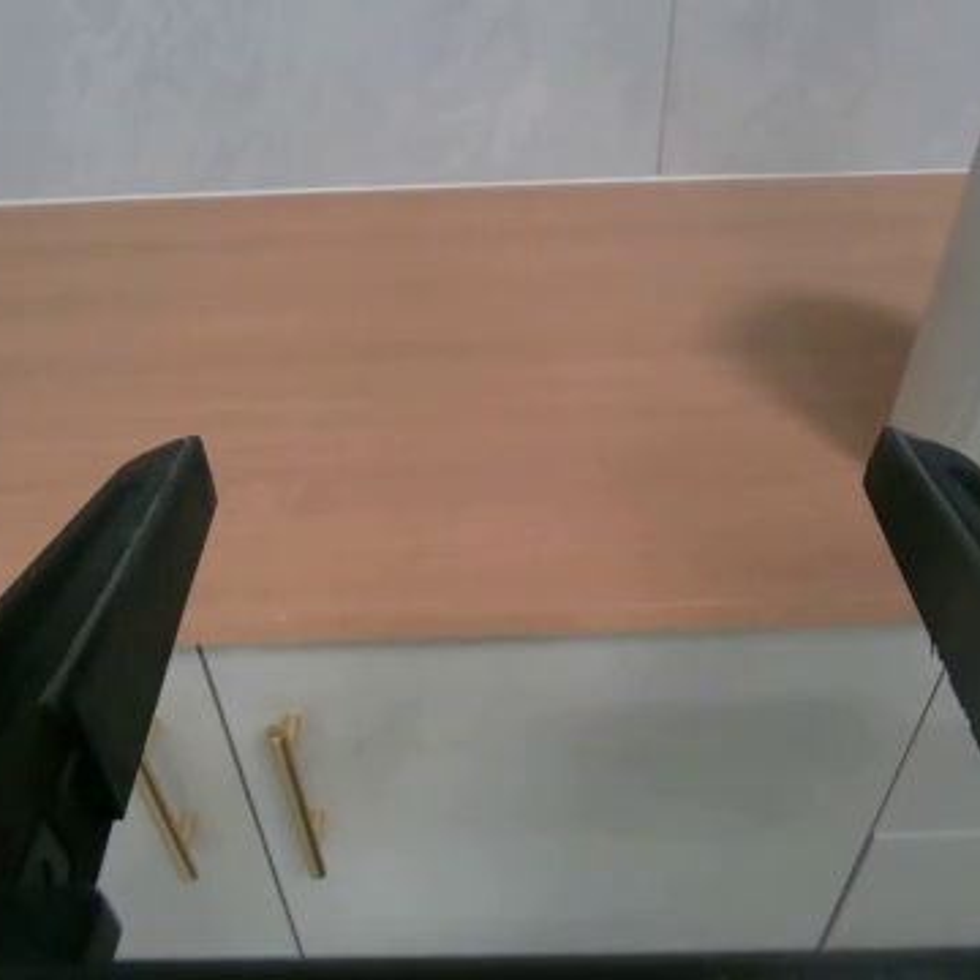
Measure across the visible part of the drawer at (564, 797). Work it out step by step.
True size: about 36.2 cm
Edge pixels: (256, 807), (885, 787)
Apparent size = sqrt((885 - 256)^2 + (807 - 787)^2) = 629 px
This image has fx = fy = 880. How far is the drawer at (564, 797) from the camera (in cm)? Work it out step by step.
Depth = focal length * true size / apparent size = 880 * 36.2 / 629 = 50.6 cm
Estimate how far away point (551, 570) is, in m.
0.40
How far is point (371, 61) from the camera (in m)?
0.77
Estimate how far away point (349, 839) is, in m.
0.53
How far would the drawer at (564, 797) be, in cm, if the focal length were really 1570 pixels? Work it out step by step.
Depth = focal length * true size / apparent size = 1570 * 36.2 / 629 = 90.4 cm
